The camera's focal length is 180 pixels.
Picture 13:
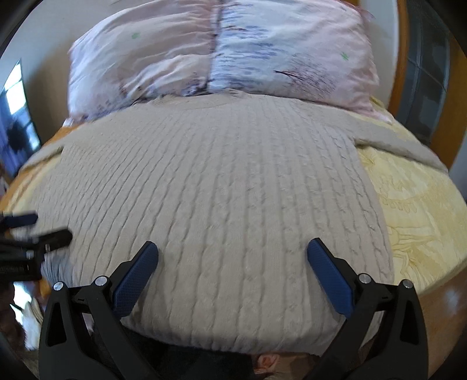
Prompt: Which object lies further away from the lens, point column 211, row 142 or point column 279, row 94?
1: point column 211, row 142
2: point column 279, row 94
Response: 2

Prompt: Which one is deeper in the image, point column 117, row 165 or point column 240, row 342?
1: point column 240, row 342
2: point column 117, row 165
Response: 2

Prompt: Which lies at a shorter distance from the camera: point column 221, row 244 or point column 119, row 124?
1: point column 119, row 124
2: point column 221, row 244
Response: 2

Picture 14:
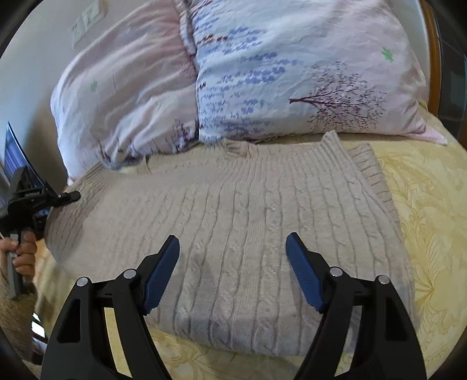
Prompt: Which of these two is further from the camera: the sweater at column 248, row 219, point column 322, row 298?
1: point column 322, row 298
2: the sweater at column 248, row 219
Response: 2

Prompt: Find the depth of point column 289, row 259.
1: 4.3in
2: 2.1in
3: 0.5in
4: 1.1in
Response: 1

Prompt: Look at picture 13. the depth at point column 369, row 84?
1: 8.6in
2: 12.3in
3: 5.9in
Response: 2

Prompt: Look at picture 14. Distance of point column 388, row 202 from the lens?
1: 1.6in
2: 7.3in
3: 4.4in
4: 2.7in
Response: 3

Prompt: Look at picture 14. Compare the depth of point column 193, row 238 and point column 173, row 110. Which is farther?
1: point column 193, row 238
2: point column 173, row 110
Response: 2

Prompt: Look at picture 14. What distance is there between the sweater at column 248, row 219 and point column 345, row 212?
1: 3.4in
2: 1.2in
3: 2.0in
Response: 1

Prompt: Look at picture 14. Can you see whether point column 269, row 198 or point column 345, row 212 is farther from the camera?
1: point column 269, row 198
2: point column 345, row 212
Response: 1

